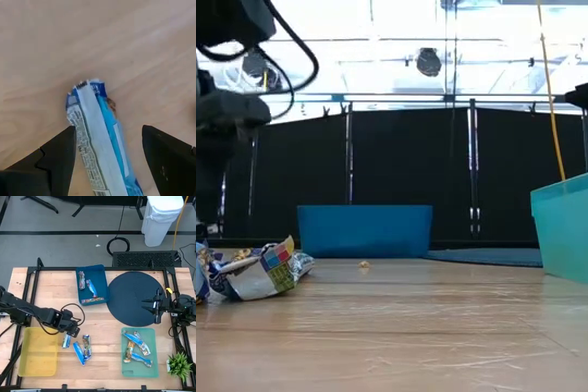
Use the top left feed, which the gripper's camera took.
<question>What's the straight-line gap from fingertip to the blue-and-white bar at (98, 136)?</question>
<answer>3.3 centimeters</answer>
